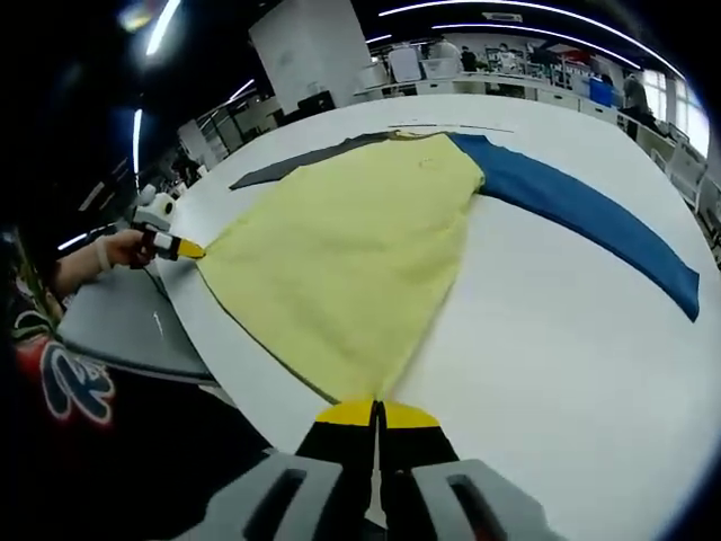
[request] If I'm looking through this camera, how far away is pixel [487, 446] (m)?
[reply] approx. 0.090 m
[request] If I'm looking through this camera, how far away is pixel [454, 330] (m)?
[reply] approx. 0.137 m
[request] If I'm looking through this camera, how far away is pixel [187, 253] (m)?
[reply] approx. 0.289 m
[request] If I'm looking through this camera, how far away is pixel [283, 211] (m)?
[reply] approx. 0.300 m
[request] If I'm looking through this camera, how far away is pixel [372, 170] (m)?
[reply] approx. 0.304 m
[request] If I'm looking through this camera, how far away is pixel [288, 144] (m)?
[reply] approx. 0.660 m
